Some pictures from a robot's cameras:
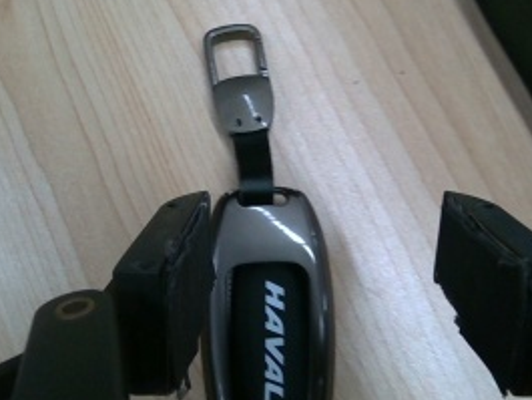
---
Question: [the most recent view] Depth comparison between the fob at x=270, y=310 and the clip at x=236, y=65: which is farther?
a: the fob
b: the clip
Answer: b

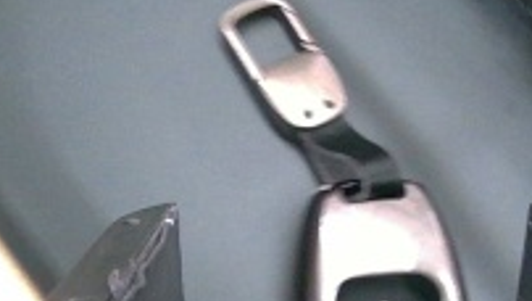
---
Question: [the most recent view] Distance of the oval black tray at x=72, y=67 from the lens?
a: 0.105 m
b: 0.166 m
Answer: b

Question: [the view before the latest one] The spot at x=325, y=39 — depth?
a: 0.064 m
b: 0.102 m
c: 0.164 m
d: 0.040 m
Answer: c

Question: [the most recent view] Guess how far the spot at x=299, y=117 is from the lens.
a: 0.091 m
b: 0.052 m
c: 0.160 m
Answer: c

